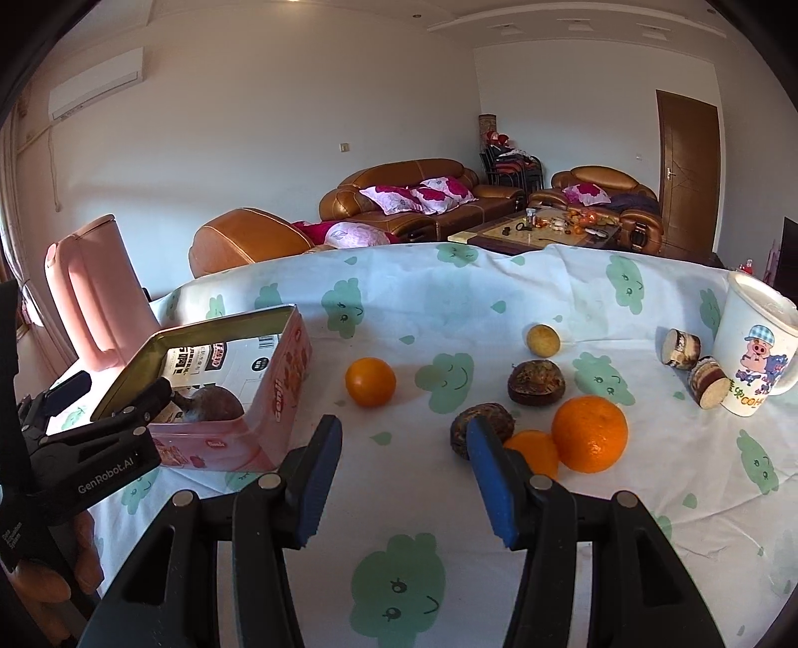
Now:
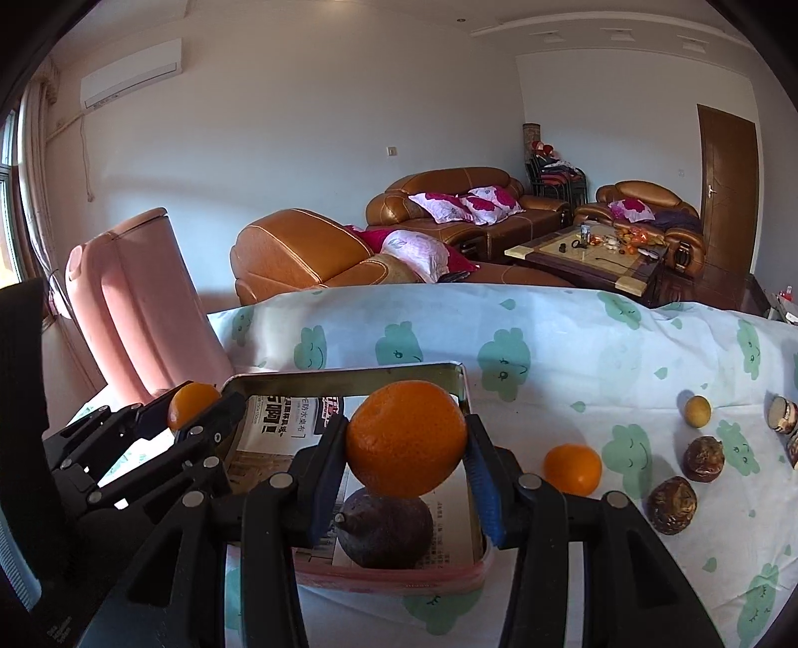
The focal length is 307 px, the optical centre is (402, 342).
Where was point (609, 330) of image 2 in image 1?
[434, 270]
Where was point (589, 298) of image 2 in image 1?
[426, 248]
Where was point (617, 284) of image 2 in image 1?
hidden
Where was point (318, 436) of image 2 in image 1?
[206, 372]
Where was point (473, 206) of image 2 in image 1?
[423, 196]
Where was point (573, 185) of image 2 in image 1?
[528, 173]
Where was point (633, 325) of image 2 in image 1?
[461, 264]
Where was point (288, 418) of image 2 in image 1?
[191, 362]
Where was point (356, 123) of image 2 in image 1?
[309, 122]
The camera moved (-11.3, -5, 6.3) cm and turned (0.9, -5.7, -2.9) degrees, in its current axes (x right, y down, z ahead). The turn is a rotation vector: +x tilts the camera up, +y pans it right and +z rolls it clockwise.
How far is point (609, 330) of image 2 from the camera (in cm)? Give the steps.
Same point in image 1: (434, 270)
Lens distortion: too large to triangulate
Depth ≈ 21.4 cm
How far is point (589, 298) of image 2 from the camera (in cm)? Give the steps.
Same point in image 1: (426, 248)
Lens distortion: too large to triangulate
Depth ≈ 24.2 cm
